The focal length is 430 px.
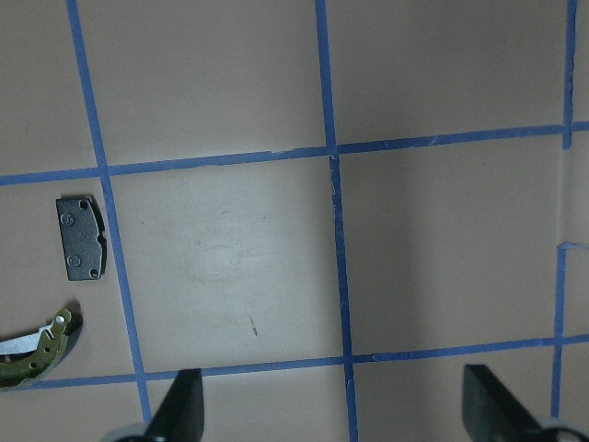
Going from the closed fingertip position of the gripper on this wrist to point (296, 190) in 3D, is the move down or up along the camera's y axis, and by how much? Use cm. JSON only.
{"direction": "up", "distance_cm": 9.0}

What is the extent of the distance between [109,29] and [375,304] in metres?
0.40

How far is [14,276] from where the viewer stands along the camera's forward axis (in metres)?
0.47

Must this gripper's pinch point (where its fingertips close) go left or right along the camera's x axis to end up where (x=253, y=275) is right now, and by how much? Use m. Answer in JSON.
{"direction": "left", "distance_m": 0.061}

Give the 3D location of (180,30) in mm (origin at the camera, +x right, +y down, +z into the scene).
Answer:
(-116, -186, 417)

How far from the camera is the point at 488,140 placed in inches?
17.32

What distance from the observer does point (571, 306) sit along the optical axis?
478mm

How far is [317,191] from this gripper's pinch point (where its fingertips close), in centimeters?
30.3

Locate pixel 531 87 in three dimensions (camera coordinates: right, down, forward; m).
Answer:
(0.236, -0.134, 0.429)

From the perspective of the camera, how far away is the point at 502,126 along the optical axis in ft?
1.44

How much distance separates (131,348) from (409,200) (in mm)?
353

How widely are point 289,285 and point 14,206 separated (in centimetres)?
30.6

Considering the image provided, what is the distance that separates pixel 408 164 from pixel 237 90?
0.19 m

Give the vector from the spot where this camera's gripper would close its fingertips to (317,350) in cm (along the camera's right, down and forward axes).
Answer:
(0.9, 9.1, 32.7)

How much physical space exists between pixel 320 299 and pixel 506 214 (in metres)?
0.22

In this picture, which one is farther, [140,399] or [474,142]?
[140,399]

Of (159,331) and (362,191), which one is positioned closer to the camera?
(362,191)

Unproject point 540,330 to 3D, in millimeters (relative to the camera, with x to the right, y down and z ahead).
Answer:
(276, 125, 484)

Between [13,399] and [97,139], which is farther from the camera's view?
[13,399]

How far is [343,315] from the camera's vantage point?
18.87 inches

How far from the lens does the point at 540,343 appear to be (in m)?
0.49

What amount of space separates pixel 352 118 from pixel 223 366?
0.31m

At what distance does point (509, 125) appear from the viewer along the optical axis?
17.21 inches

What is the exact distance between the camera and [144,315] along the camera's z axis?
0.48 meters

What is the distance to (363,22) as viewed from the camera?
1.367 feet
